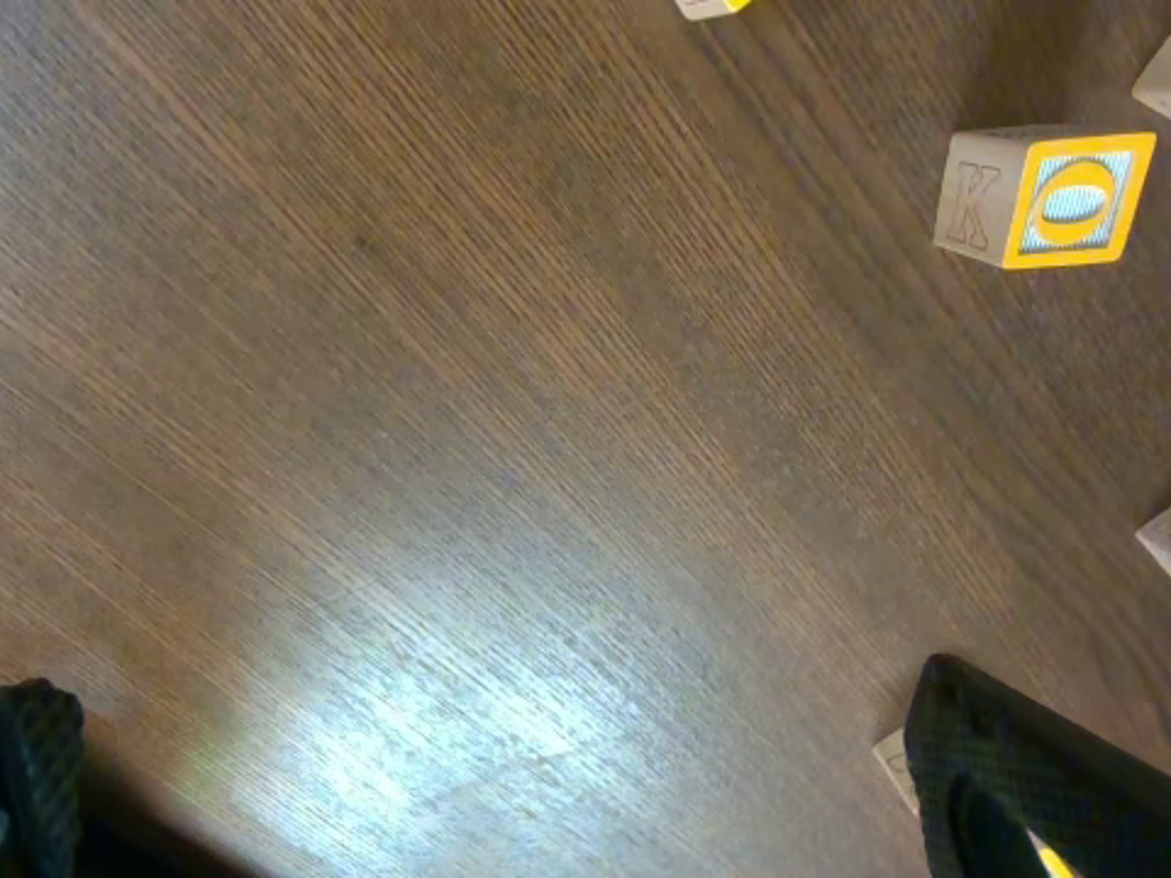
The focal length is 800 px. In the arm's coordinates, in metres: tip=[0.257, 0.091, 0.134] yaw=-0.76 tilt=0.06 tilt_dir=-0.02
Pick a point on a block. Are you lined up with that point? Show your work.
Block: pixel (1040, 191)
Spot straight below the gripper: (445, 352)
Offset right in the image: about 0.142 m
Offset up in the image: about 0.049 m
Image right, in the arm's axes = (cos(yaw), sin(yaw)) = (cos(-0.76), sin(-0.76)) = (0.725, -0.689)
Image up, in the arm's axes = (-sin(yaw), cos(yaw)) = (0.689, 0.725)
Move = offset right * image right + offset up * image up = 0.142 * (0.725, -0.689) + 0.049 * (0.689, 0.725) = (0.137, -0.062) m
New position = tip + move = (0.257, 0.091) + (0.137, -0.062) = (0.394, 0.029) m
Distance to move = sqrt(0.137^2 + (-0.062)^2) = 0.150 m
Lined up (within 0.02 m)? 0.150 >= 0.02, so no
